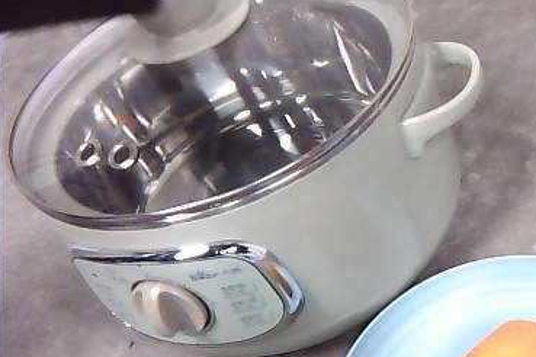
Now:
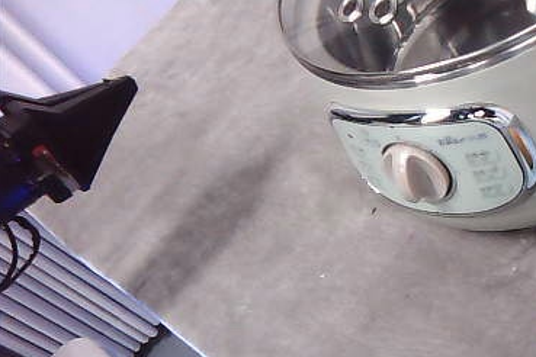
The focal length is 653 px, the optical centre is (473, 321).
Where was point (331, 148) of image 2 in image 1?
[79, 284]
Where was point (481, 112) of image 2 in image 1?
[233, 248]
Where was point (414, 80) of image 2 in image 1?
[164, 220]
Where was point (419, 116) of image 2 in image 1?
[168, 254]
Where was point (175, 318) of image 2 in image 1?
out of view
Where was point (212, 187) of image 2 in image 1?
out of view
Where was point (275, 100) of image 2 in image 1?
[14, 234]
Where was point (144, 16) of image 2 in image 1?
out of view
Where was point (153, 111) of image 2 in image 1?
out of view
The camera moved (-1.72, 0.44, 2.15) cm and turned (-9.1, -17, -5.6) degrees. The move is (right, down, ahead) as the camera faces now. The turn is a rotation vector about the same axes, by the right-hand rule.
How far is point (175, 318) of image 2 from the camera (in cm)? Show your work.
Match in image 1: out of view, so can't triangulate
Depth ≈ 49.5 cm
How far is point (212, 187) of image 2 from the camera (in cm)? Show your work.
Match in image 1: out of view, so can't triangulate
Depth ≈ 56.1 cm
